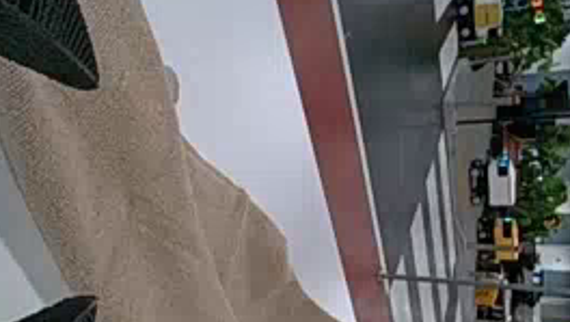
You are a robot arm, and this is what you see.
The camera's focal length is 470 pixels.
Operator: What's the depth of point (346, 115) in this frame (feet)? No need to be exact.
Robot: 10 feet
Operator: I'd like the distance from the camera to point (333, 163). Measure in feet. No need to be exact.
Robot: 9 feet
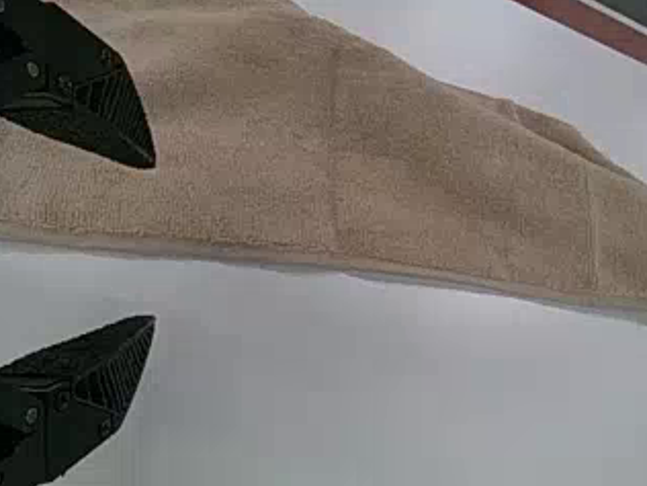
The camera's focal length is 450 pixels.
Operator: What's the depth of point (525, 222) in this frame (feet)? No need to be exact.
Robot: 1 foot
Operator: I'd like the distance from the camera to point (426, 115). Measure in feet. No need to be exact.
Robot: 1 foot
